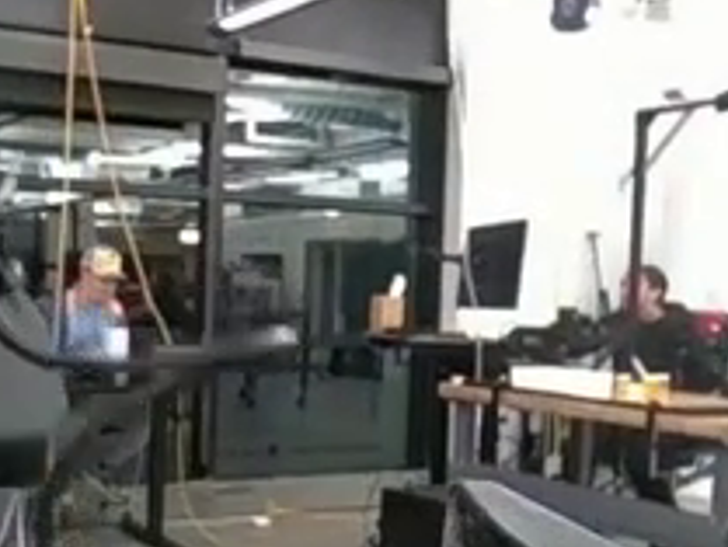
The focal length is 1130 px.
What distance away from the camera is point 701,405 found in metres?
3.416

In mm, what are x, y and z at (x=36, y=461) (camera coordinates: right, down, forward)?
(-111, 63, 370)

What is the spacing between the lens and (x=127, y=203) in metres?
4.851

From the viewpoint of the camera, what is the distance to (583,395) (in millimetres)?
3598

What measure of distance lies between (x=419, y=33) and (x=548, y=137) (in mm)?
793

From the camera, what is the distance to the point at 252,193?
521.3 centimetres

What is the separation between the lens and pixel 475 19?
18.605ft

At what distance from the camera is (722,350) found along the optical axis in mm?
3556

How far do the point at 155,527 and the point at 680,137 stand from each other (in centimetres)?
252.9

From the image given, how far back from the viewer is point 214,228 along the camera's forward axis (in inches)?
198.76

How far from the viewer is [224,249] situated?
201.75 inches

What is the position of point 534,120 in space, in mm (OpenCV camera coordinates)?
(747, -697, 5531)

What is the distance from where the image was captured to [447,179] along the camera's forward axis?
570.9cm

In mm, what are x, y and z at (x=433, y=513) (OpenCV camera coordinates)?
(204, 755, 3634)

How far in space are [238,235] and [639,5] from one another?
6.733 ft
